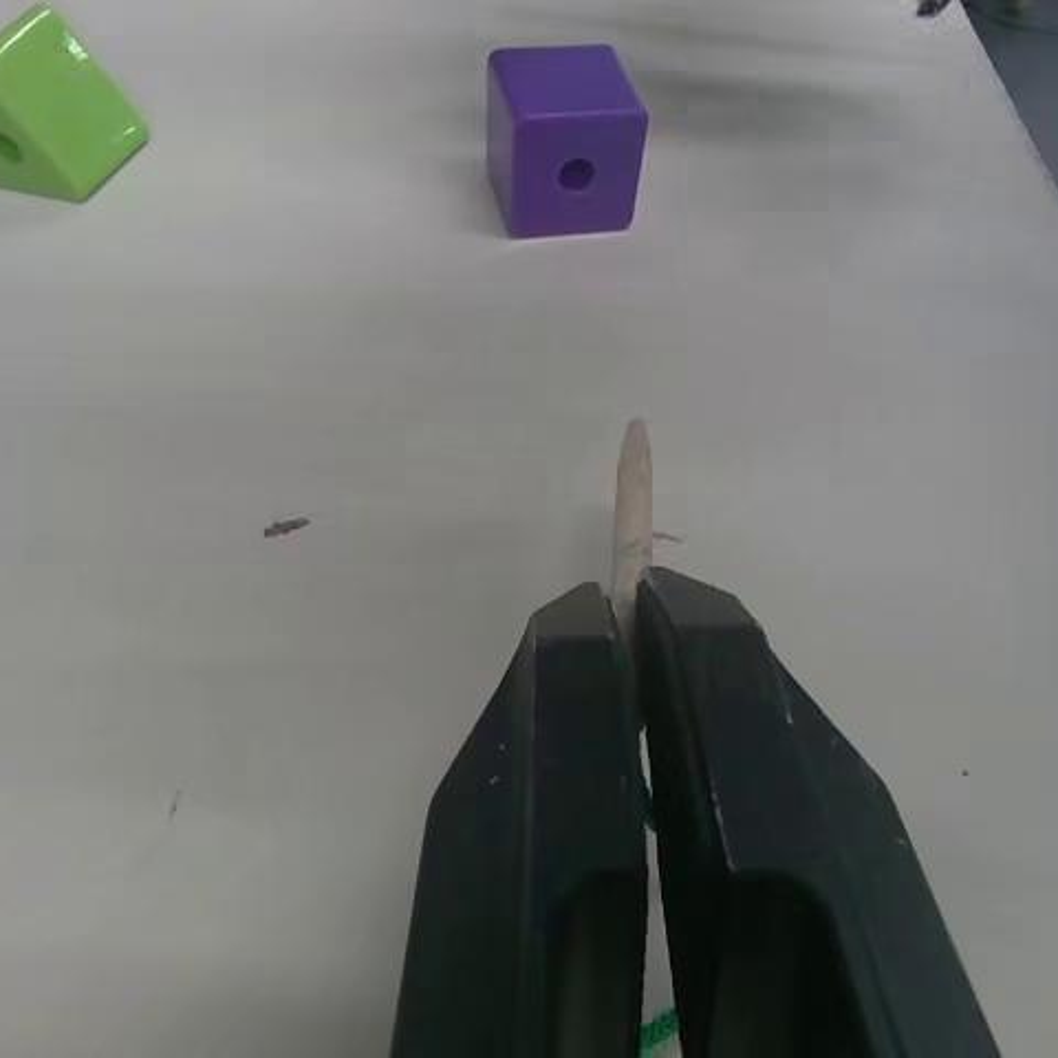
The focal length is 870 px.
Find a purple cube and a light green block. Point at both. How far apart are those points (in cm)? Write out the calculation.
Purple cube: at (569, 122), depth: about 17.4 cm
Light green block: at (45, 122), depth: about 18.4 cm
Gap in the image plane: about 11.2 cm
Depth gap = 18.4 - 17.4 = 1.0 cm
Distance = sqrt(gap in the image plane^2 + depth gap^2) = sqrt(11.2^2 + 1.0^2) = 11.2 cm
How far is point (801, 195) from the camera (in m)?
0.215
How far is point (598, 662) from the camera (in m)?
0.075
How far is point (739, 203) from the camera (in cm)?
21.1
